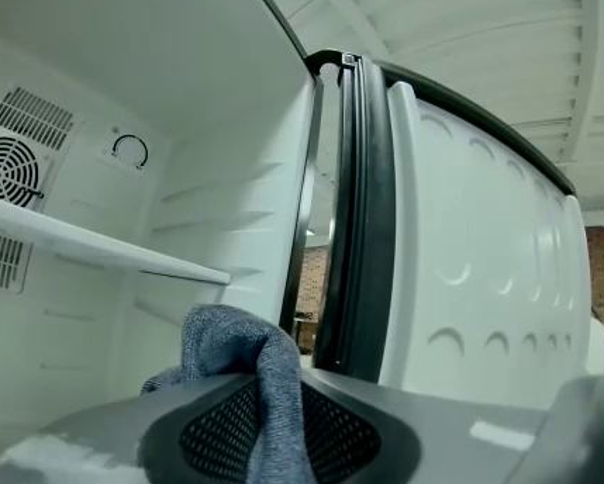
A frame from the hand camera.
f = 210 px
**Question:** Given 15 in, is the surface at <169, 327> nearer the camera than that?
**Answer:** Yes

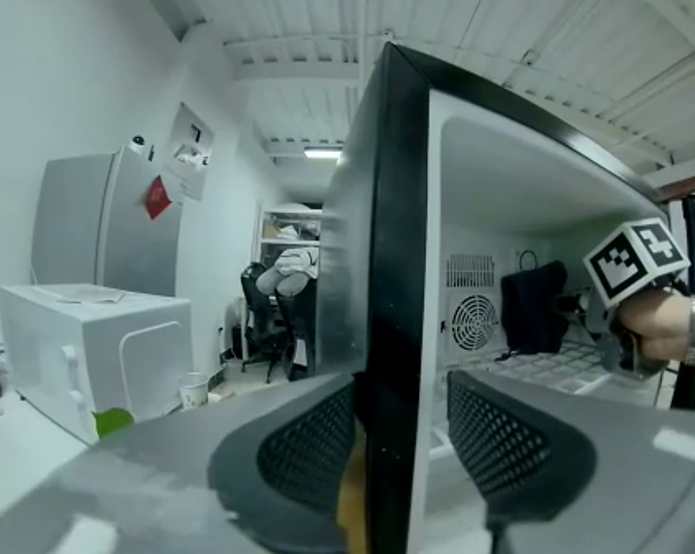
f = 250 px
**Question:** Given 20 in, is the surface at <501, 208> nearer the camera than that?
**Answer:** Yes

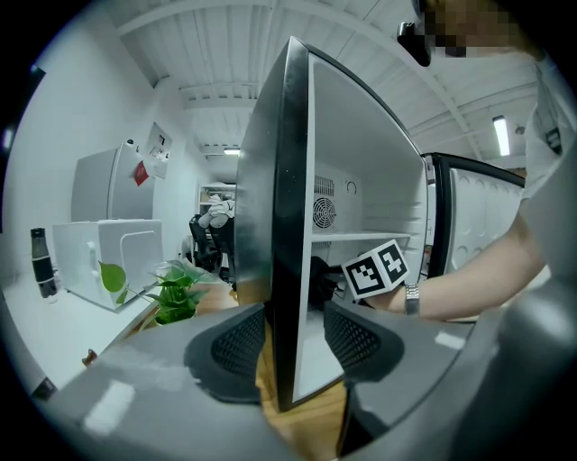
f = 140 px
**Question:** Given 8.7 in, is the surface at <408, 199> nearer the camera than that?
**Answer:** No

